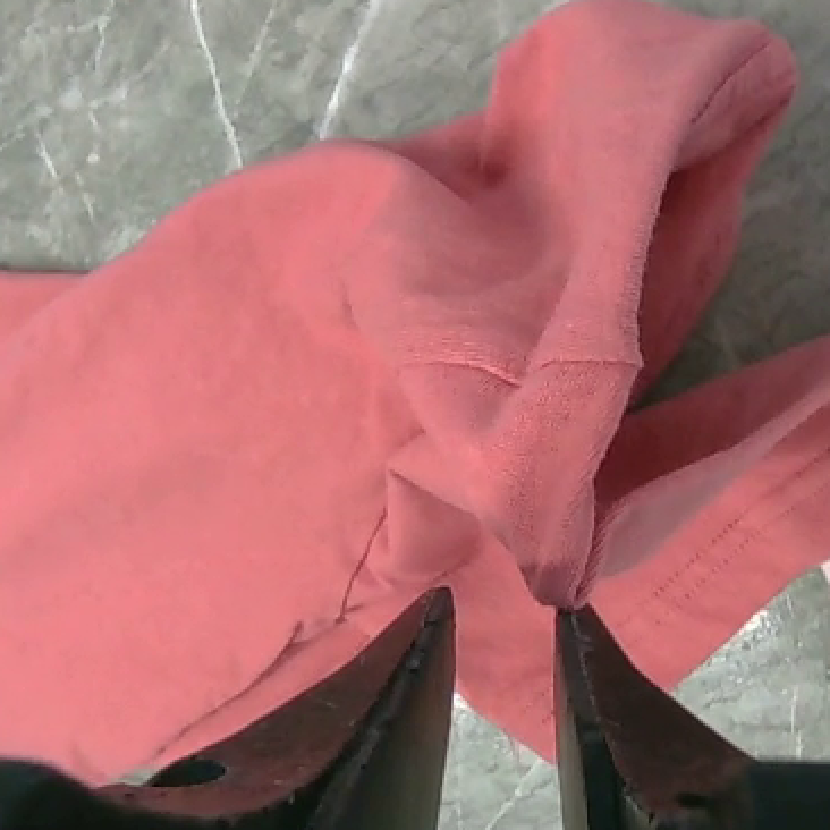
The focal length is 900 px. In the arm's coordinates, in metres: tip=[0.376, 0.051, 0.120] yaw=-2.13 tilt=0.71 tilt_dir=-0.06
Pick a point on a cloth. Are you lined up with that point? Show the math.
Cloth: at (114, 504)
Spot straight below the gripper: (539, 579)
Gap right in the picture ≈ -0.194 m
Gap up in the picture ≈ -0.026 m (measured in the arm's xy plane; from this camera angle, the point appears above the landing spot)
Picture right, in the arm's axes = (cos(yaw), sin(yaw)) = (cos(-2.13), sin(-2.13)) = (-0.531, -0.848)
Picture up, in the arm's axes = (-sin(yaw), cos(yaw)) = (0.848, -0.531)
Move = gap right × picture right + gap up × picture up = -0.194 × (-0.531, -0.848) + (-0.026) × (0.848, -0.531) = (0.081, 0.178) m
Goal = tip + move = (0.376, 0.051) + (0.081, 0.178) = (0.457, 0.229) m
Length of the move = √(0.081² + 0.178²) = 0.196 m
Lined up (within 0.02 m)? 0.196 ≥ 0.02, so no
